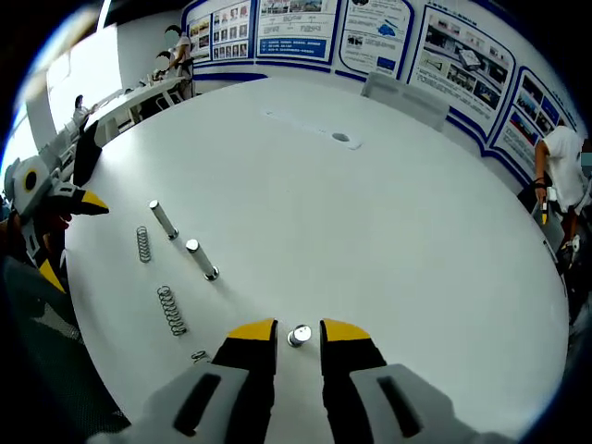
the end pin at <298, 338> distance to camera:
11 centimetres
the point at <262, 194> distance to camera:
27 centimetres
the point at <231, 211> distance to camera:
24 centimetres
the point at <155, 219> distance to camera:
22 centimetres
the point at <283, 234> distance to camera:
23 centimetres
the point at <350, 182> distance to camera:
30 centimetres
